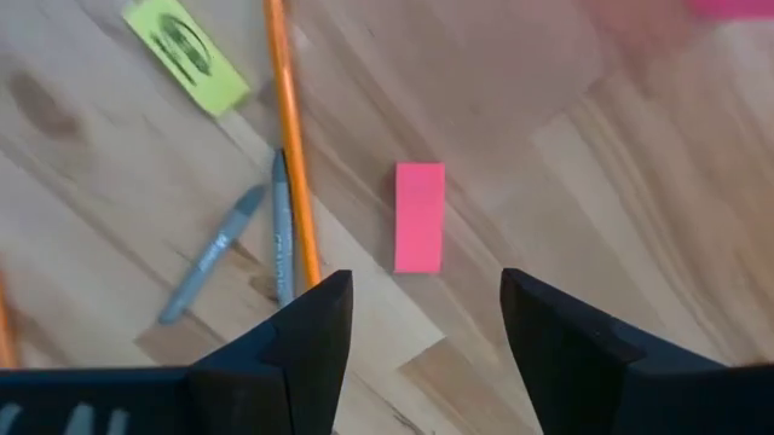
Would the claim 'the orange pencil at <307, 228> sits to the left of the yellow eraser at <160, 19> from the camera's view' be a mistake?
Yes.

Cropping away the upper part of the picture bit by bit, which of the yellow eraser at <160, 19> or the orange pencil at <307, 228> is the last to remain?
The orange pencil.

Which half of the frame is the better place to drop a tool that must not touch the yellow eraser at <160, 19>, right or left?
Right.

